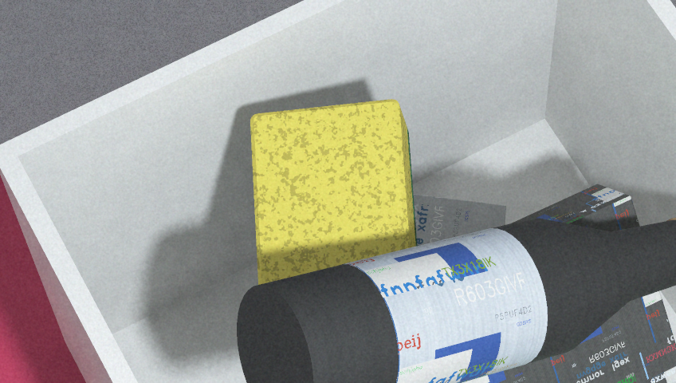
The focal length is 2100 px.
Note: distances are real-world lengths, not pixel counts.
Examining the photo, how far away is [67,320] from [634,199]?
0.304m

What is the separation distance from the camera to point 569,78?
3.596ft

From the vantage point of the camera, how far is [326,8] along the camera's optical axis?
3.116 feet

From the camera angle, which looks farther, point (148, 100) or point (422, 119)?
point (422, 119)

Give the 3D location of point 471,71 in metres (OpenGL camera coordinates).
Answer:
(0.068, 0.061, -1.074)

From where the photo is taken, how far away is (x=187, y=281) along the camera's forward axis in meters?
1.110

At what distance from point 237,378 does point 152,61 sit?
1084 millimetres

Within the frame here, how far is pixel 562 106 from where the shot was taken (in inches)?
44.42

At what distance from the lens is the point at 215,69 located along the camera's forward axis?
0.944m

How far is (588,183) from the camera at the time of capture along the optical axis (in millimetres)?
1147

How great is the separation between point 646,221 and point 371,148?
0.211 metres

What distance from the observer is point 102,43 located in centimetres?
216.5

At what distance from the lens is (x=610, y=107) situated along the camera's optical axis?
3.470ft

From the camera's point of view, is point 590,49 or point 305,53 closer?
point 305,53

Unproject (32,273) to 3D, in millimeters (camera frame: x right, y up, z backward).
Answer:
(-166, -44, -1138)

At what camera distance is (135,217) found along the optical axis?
1.023 m

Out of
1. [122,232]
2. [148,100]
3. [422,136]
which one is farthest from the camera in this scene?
[422,136]

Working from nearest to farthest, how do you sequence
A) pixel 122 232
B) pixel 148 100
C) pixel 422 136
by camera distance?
pixel 148 100 < pixel 122 232 < pixel 422 136

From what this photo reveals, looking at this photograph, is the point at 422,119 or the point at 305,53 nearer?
the point at 305,53

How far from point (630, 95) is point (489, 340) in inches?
8.26

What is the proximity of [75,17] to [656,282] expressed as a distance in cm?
133.9

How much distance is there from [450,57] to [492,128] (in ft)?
0.340

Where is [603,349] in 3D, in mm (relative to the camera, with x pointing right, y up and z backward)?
(125, -74, -984)
